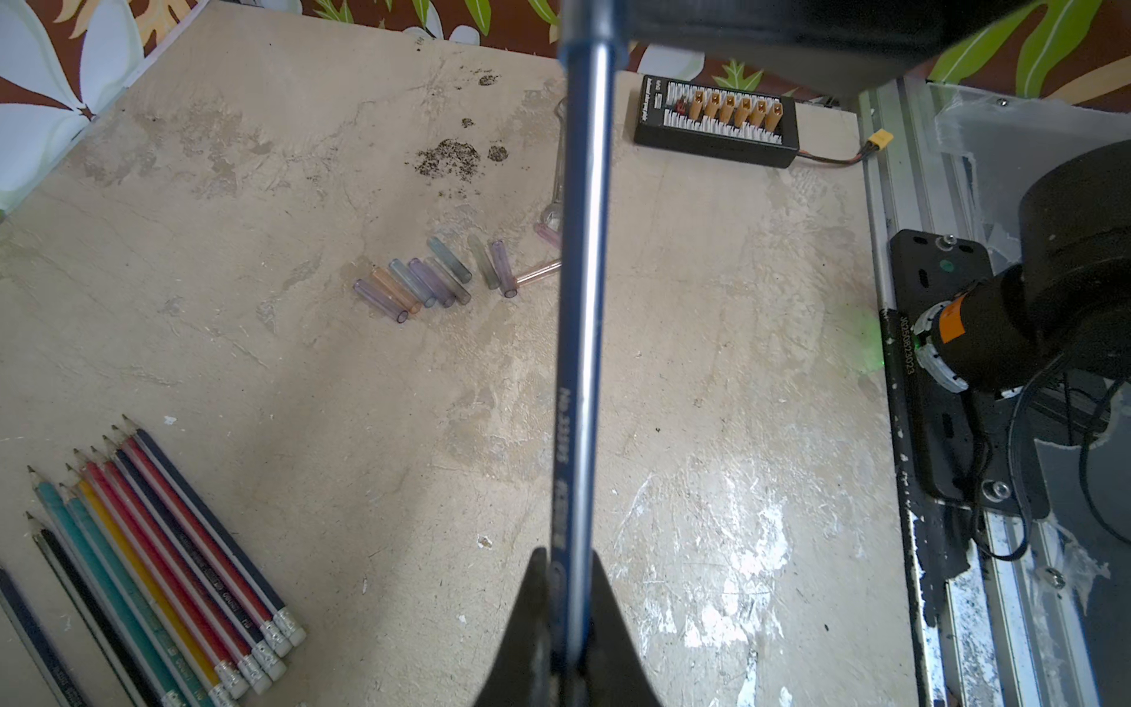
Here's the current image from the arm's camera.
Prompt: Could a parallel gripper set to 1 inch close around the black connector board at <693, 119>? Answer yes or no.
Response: No.

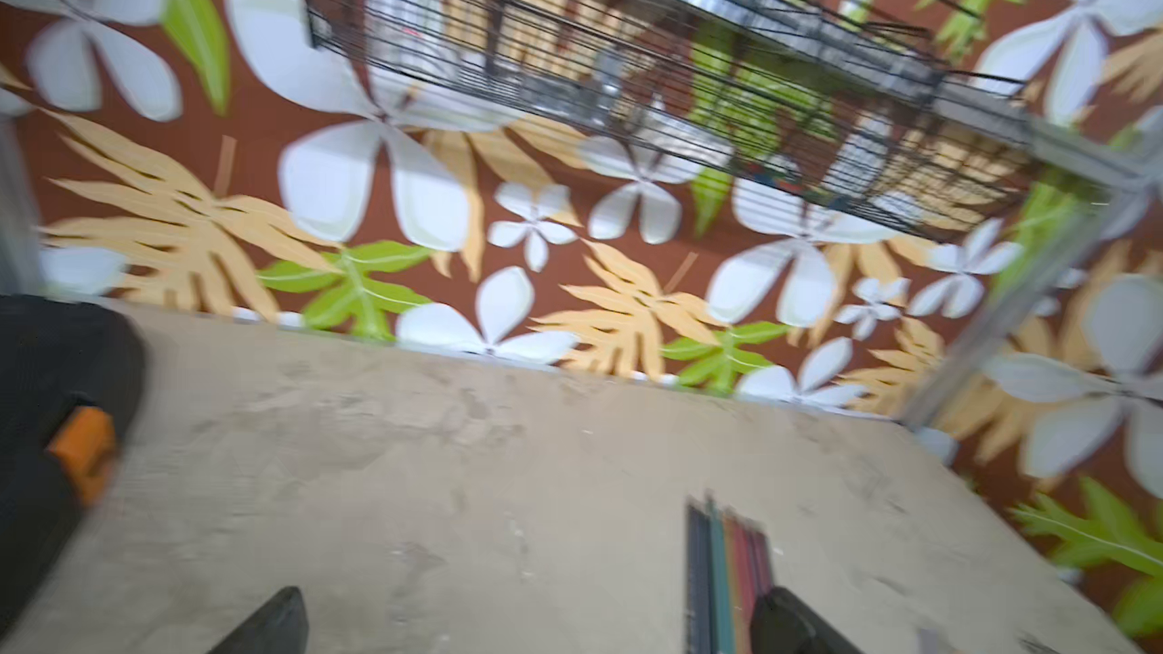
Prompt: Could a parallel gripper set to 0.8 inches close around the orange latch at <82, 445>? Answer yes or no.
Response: No.

